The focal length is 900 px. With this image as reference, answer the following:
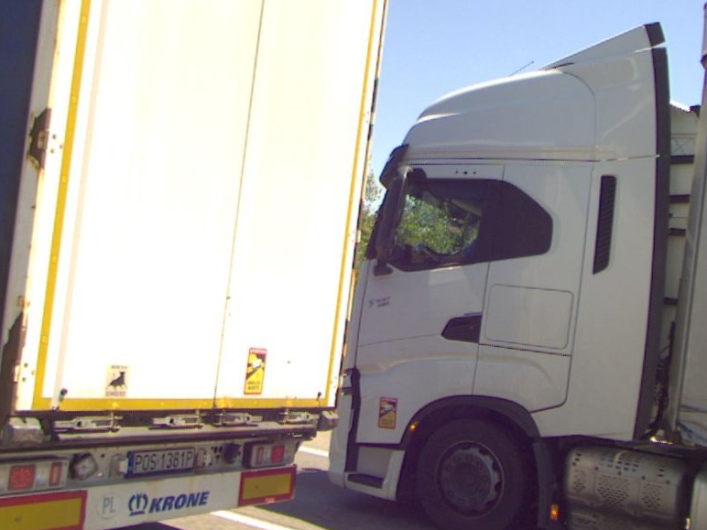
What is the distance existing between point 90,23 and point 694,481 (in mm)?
4948

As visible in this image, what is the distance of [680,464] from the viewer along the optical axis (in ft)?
21.5

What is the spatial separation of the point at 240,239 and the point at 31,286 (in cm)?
94

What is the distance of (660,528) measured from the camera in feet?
21.2

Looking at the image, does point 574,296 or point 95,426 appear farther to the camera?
point 574,296

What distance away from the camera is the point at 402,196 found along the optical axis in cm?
438

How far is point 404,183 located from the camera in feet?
14.4

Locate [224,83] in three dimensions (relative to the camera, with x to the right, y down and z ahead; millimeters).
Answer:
(-451, -604, 3182)

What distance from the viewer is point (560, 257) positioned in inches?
277

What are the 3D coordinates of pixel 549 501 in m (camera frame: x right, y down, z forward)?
(1.47, 1.71, 6.71)

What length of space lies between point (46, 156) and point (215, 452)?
1.35 meters

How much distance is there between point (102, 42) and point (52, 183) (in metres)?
0.55

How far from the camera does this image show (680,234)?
650cm

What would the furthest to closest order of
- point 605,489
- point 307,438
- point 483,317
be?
point 483,317
point 605,489
point 307,438

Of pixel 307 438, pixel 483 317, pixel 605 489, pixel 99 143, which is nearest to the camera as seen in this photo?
pixel 99 143

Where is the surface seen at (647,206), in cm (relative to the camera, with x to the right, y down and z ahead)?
(213, -40, 664)

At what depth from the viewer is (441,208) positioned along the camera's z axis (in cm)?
482

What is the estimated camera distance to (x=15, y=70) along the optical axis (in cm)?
374

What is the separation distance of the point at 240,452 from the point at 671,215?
14.2 ft

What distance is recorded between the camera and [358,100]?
3.92 meters

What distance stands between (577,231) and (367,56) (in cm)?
335

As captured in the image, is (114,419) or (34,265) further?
(34,265)

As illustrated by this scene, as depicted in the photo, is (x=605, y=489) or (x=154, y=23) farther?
(x=605, y=489)
